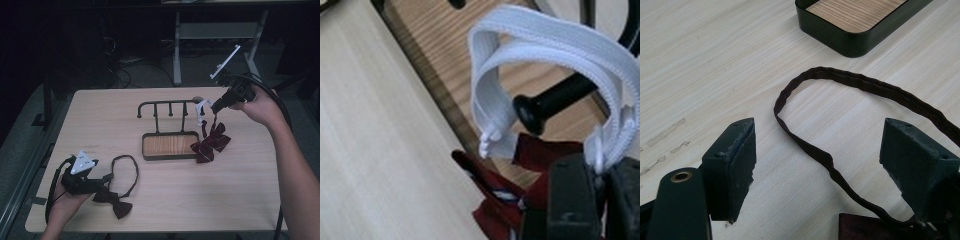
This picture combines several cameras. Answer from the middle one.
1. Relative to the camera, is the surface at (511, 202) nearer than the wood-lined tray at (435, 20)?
yes
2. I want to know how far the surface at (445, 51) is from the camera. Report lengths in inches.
12.9 inches
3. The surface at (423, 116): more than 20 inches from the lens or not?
no
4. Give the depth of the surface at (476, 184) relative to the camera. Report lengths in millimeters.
309 millimeters
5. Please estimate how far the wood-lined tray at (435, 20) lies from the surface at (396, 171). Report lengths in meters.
0.117 meters
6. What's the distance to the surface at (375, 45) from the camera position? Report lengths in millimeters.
349 millimeters
